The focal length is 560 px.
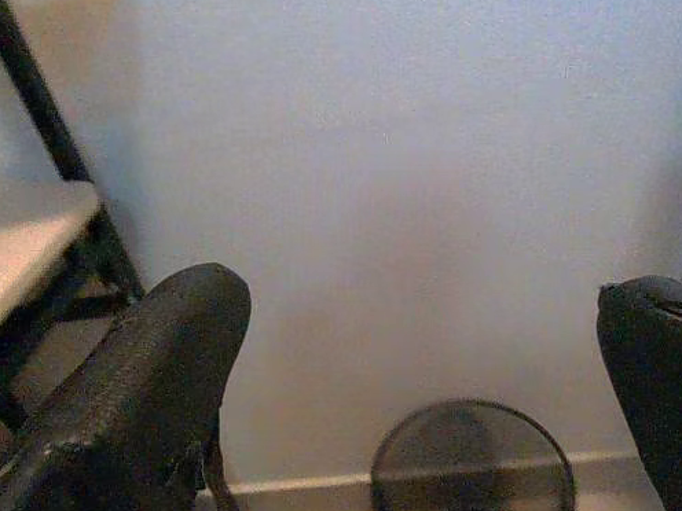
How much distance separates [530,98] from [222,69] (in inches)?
11.94

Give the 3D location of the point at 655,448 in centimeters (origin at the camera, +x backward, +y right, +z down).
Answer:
(-7.9, 4.6, 2.8)

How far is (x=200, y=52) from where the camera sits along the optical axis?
544 millimetres

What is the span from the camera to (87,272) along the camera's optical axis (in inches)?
22.08

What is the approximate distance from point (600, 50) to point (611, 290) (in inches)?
20.09

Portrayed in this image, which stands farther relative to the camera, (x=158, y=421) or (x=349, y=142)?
(x=349, y=142)

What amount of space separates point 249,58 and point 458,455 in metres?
0.642

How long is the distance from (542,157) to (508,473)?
0.511 metres

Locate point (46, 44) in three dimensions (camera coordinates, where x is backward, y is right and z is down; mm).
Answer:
(-543, -277, -199)

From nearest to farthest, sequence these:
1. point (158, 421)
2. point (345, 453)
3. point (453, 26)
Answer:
point (158, 421) → point (453, 26) → point (345, 453)

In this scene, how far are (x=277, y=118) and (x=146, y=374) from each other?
53.2 centimetres

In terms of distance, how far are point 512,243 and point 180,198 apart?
0.379 meters

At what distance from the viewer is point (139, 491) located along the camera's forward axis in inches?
2.58

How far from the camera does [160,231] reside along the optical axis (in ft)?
2.165

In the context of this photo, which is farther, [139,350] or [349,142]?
[349,142]

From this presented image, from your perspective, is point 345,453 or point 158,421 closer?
point 158,421

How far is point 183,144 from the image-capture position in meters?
0.599

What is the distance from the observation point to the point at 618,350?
9.0cm

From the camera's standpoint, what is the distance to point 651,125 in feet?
1.816

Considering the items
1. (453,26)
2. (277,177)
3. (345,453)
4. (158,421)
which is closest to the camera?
(158,421)

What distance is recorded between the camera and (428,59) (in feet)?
1.746

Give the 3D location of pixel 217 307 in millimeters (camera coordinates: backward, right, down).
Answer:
(-89, -19, 8)

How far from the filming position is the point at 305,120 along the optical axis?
0.575 m
